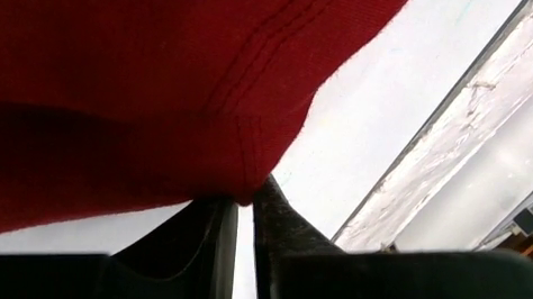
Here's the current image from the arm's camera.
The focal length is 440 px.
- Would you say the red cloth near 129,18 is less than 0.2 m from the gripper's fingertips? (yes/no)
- yes
